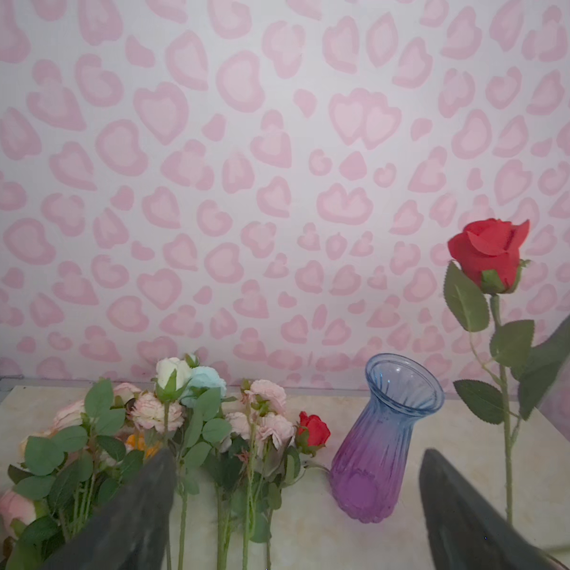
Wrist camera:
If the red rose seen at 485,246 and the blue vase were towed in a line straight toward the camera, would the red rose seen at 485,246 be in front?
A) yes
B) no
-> A)
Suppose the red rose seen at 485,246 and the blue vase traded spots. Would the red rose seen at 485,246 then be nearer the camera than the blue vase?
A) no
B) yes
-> A)
